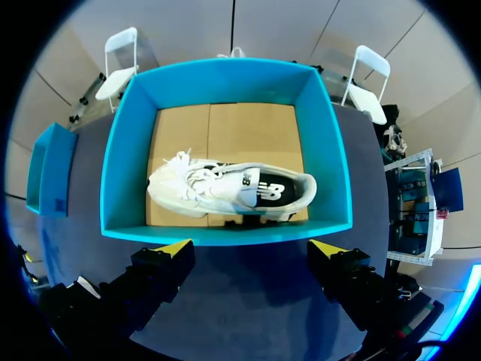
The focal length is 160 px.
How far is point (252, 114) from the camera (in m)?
0.347
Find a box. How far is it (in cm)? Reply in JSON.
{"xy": [213, 80], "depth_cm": 26.6}
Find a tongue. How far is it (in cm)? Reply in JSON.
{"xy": [236, 186], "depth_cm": 21.1}
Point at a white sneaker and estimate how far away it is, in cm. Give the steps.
Pixel: (196, 188)
Opposite edges: (228, 214), (235, 164)
Span in the image = sqrt((235 - 228)^2 + (214 - 164)^2) = 50 px
Actual span ≈ 7.1 cm
Depth = focal length * actual span / span in the image = 160 * 7.1 / 50 = 22.7 cm
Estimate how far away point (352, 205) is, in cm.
34.6
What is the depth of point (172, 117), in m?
0.325
